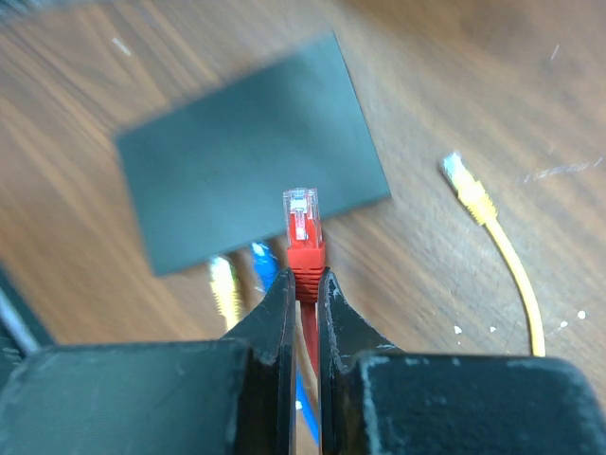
Question: Tell me the distance from the viewpoint to the spot at pixel (574, 354). A rough figure will do.
Answer: roughly 8 inches

Question: Which object has the greater depth, the spot at pixel (189, 61) or the spot at pixel (447, 275)?
Answer: the spot at pixel (189, 61)

Question: How much distance lies between the spot at pixel (363, 130) and the spot at pixel (447, 275), point to point? A rough figure will do.
Answer: roughly 4 inches

Question: What distance is the spot at pixel (363, 130) from the camera at? A rough figure will do.
Answer: roughly 8 inches

Question: What distance is there between the spot at pixel (574, 354) and the spot at pixel (286, 314)? A rough figure will do.
Answer: roughly 8 inches

Question: The spot at pixel (282, 427) from the spot at pixel (189, 61), distance? A rough figure will do.
Answer: roughly 10 inches

